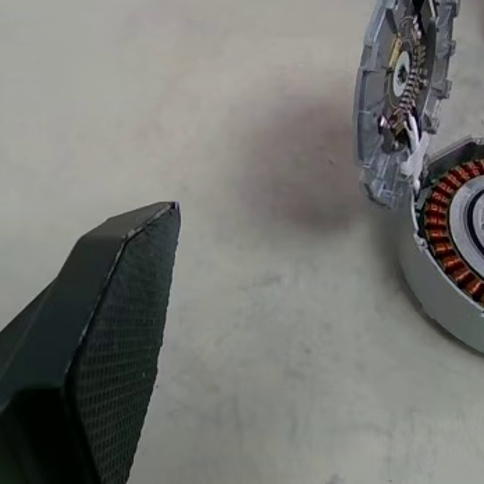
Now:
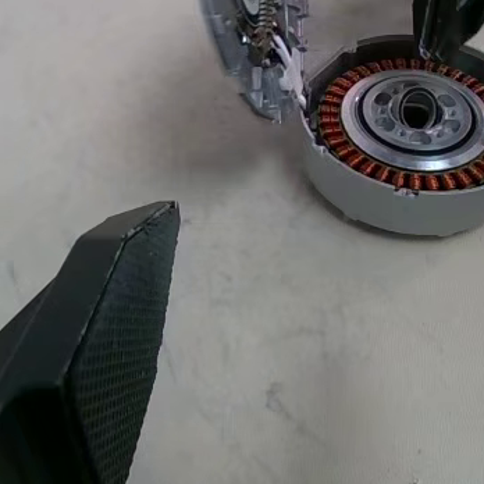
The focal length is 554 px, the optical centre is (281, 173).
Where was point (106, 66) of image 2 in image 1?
[223, 88]
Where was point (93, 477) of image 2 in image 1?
on the gripper
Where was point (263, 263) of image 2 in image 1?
[343, 343]
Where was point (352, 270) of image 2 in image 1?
[429, 374]
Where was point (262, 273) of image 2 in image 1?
[340, 353]
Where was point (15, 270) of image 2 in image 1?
hidden
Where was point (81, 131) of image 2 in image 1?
[189, 154]
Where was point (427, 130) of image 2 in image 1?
out of view
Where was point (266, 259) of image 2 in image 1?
[346, 339]
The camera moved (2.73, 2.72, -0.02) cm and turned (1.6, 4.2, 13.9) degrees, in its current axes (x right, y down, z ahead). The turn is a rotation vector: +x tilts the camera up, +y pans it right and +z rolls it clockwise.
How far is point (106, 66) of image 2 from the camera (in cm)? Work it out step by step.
Same point in image 1: (223, 88)
Lens distortion: small
With the camera's turn undone = (223, 88) rotated by (-1.6, -4.2, -13.9) degrees = (165, 124)
Parallax in x = 165 − 106 = 59 px
Pixels from centre = 165 − 281 = -116 px
Depth = (focal length × move right − pixels from centre × move ahead) ÷ parallax = (554 × 2.73 − (-116) × (-0.02)) ÷ 59 = (1512.42 − 2.32) ÷ 59 = 1510.1 ÷ 59 = 25.6 cm
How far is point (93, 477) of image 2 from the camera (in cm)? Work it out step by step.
Same point in image 1: it moves with the camera, so can't triangulate
Depth ≈ 6.2 cm
